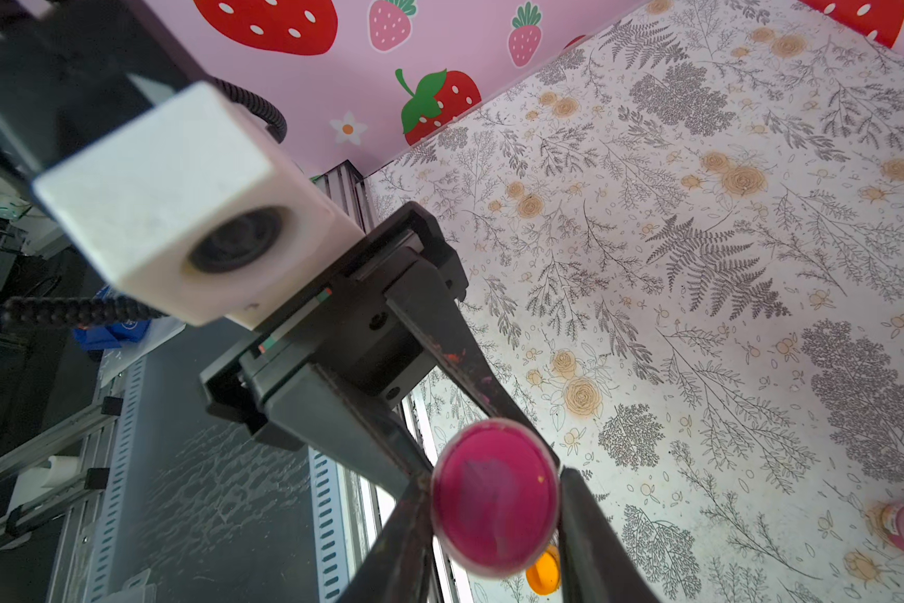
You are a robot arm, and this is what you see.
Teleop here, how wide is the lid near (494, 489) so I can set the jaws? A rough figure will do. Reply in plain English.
Measured across, the lid near (494, 489) comes to 3 centimetres.

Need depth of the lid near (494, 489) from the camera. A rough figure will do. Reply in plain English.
The range from the camera to the lid near (494, 489) is 9 centimetres.

